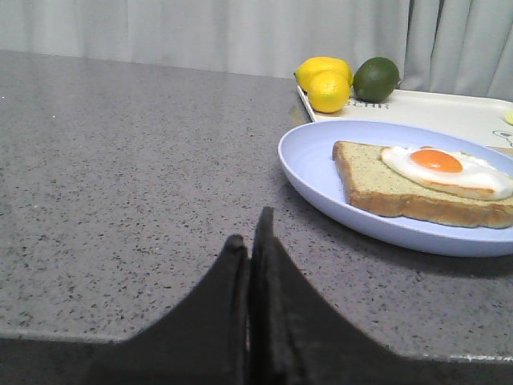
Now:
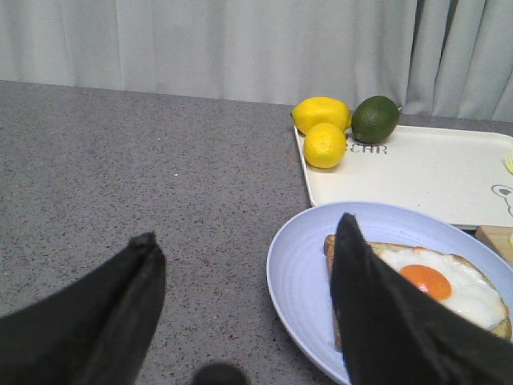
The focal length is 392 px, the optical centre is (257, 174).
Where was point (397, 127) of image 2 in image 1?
[398, 91]
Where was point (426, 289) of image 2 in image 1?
[438, 165]
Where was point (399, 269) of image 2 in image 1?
[410, 155]
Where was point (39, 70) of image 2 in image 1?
[49, 41]
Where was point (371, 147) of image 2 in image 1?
[373, 104]
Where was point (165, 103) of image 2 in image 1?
[171, 71]
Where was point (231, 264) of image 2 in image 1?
[241, 165]
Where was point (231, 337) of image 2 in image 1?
[244, 207]
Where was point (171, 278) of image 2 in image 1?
[182, 170]
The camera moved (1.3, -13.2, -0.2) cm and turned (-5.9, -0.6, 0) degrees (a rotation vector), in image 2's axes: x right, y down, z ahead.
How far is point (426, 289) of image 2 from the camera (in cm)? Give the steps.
Same point in image 1: (438, 165)
Lens distortion: small
Corrected for the turn = (438, 165) rotated by (5.9, 0.6, 0) degrees = (444, 124)
Disparity in y = 124 - 289 = -165 px
Pixels from centre = 124 - 174 = -50 px
Depth = (focal length * move down - pixels from centre * move ahead) / disparity = (392 * (-13.2) - (-50) * (-0.2)) / (-165) = (-5174.4 - 10) / (-165) = -5184.4 / (-165) = 31.4 cm
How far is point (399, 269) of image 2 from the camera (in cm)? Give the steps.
Same point in image 1: (410, 155)
Lens distortion: small
Corrected for the turn = (410, 155) rotated by (5.9, 0.6, 0) degrees = (416, 114)
Disparity in y = 114 - 269 = -155 px
Pixels from centre = 114 - 174 = -60 px
Depth = (focal length * move down - pixels from centre * move ahead) / disparity = (392 * (-13.2) - (-60) * (-0.2)) / (-155) = (-5174.4 - 12) / (-155) = -5186.4 / (-155) = 33.5 cm
